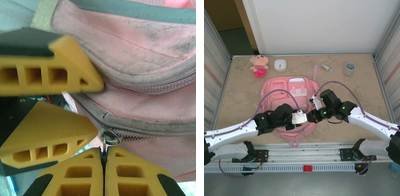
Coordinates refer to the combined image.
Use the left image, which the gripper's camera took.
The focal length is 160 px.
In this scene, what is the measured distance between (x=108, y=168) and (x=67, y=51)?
58mm

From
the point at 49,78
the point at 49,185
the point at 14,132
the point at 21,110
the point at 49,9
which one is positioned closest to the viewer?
the point at 49,185

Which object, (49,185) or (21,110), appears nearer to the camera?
(49,185)

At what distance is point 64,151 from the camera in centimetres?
11.4

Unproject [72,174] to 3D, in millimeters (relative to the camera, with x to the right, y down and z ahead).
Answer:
(-11, 34, 72)

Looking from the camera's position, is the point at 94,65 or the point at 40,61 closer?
the point at 40,61

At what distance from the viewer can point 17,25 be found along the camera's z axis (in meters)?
0.595

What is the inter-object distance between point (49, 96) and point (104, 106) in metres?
0.362

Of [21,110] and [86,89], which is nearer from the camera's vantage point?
[86,89]

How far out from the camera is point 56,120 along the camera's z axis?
124 mm

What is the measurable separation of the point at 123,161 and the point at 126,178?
13 millimetres

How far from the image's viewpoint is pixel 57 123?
0.121 meters

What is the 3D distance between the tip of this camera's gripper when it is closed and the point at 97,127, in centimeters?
1.7

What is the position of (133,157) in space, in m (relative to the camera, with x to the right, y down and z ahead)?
(0.017, 0.029, 0.076)

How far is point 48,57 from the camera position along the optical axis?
7.7cm

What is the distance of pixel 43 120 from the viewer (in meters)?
0.123

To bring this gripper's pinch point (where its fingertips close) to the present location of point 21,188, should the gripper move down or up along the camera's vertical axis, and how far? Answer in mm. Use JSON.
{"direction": "down", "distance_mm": 254}

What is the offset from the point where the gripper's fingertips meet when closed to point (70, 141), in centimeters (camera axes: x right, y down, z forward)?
(-2.3, -0.4, 1.6)

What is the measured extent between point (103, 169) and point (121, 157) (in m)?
0.014

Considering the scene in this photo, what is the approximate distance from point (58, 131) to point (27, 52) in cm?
5.9

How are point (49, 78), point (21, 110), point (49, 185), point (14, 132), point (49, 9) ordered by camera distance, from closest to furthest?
point (49, 185)
point (49, 78)
point (14, 132)
point (21, 110)
point (49, 9)

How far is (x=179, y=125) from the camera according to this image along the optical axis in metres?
0.073

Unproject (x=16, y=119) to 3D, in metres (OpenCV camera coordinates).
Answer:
(-0.061, 0.016, 0.122)

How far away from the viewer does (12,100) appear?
13.9 centimetres

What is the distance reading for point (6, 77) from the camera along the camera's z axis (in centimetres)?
8.2

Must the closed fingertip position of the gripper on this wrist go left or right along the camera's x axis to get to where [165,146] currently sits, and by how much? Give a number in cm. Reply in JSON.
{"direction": "right", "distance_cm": 3.2}

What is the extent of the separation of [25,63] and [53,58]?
13 mm
